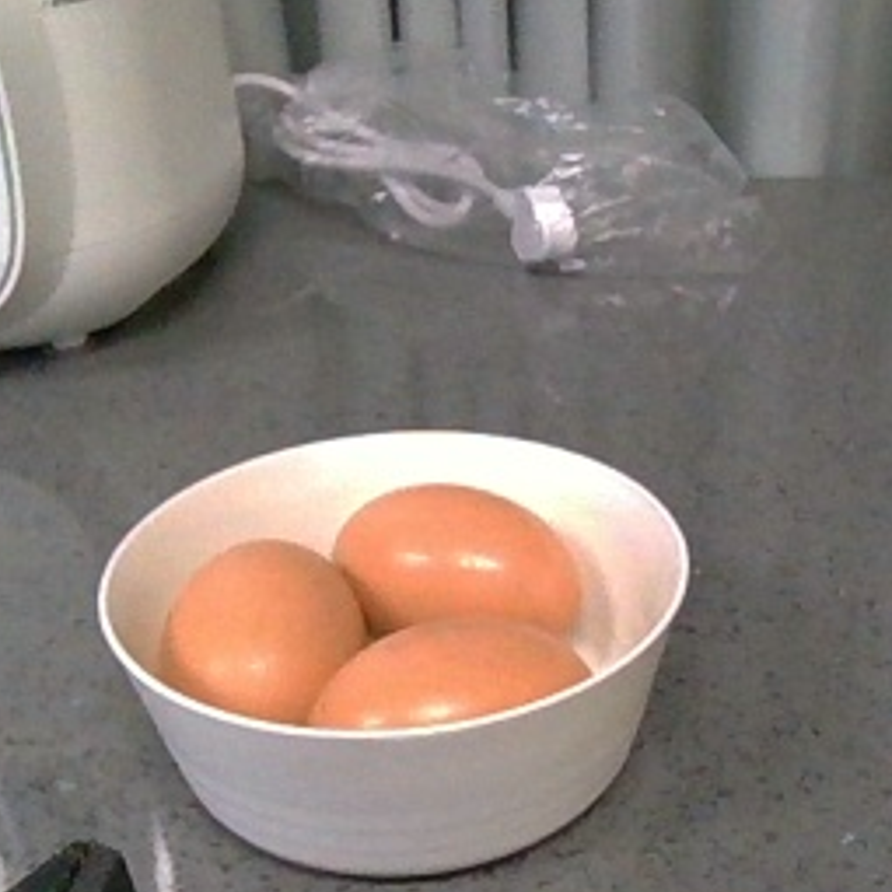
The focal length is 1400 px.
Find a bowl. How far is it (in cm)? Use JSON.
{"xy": [414, 799], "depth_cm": 25.2}
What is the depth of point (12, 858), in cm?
28.1
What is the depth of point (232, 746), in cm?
24.9
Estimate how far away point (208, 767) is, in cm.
26.1
